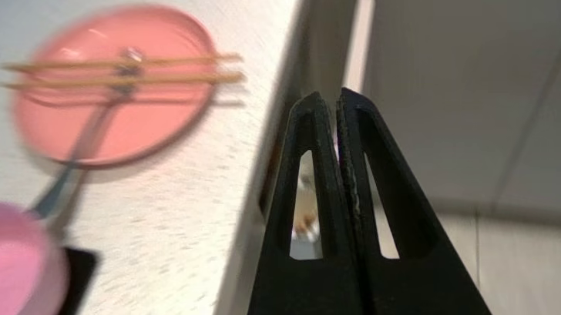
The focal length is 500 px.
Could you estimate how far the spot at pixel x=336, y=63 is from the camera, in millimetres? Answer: 846
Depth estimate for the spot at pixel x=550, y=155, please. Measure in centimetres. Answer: 94.9
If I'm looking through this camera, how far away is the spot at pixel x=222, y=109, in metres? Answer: 0.489
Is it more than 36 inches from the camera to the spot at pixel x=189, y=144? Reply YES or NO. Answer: NO.
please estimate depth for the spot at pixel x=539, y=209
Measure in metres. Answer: 1.132
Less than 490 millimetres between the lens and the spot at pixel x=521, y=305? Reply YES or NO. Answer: NO.
